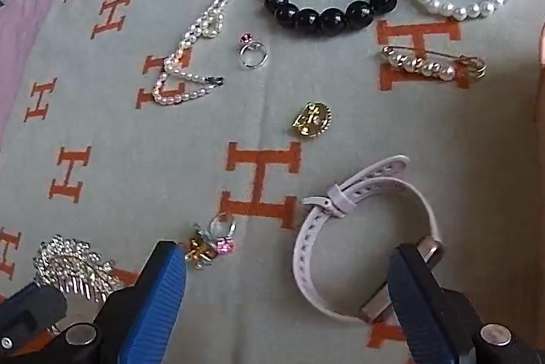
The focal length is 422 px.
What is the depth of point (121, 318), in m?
0.080
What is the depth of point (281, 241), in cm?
20.5
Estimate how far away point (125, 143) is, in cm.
27.8
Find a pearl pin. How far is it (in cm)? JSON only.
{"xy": [434, 67], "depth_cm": 19.6}
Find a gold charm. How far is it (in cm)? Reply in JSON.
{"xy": [309, 119], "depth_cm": 21.7}
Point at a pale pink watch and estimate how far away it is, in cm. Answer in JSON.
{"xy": [355, 232], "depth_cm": 19.0}
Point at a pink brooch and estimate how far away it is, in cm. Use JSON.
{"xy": [213, 244], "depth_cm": 21.5}
